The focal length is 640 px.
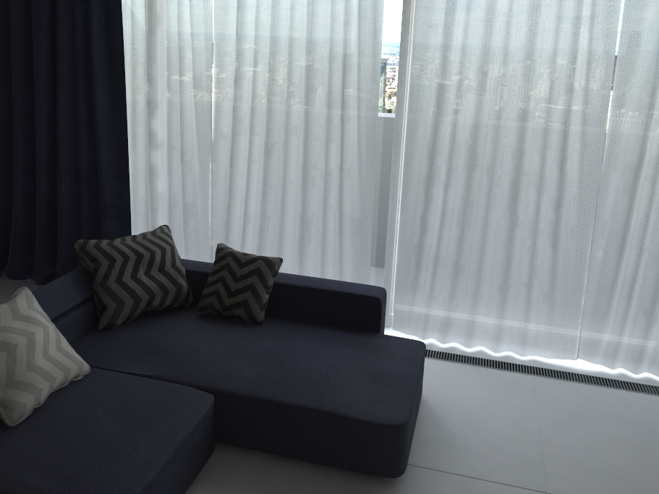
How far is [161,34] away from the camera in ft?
13.5

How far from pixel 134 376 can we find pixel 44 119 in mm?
2278

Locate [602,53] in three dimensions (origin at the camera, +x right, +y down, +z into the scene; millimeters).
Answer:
(1496, -1054, 3436)

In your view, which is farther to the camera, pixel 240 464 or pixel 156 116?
pixel 156 116

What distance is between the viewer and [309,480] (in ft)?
9.37

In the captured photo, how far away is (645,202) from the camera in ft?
11.9

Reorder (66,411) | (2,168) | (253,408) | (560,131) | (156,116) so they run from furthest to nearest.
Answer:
(2,168)
(156,116)
(560,131)
(253,408)
(66,411)

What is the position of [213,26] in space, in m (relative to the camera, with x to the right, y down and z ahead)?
(-0.74, -1.41, 3.97)

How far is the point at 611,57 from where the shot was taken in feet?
11.2

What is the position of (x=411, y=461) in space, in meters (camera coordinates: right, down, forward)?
(0.37, 0.96, 3.02)

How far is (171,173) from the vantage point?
14.2 ft

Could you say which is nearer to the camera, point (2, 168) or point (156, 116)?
point (156, 116)

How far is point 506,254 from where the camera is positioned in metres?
3.86

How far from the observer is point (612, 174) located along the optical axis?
3.61 meters

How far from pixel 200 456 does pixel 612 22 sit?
2992 mm

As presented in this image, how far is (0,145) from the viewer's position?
451 cm

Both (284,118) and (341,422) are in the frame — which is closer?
(341,422)

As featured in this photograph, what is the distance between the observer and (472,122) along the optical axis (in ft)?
12.1

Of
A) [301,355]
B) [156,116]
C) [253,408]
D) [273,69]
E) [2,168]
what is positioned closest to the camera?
[253,408]

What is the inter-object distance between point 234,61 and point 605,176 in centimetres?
236

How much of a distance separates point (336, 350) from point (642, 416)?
5.41 feet

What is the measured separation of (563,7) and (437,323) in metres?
2.03

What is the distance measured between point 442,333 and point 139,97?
2.54 metres
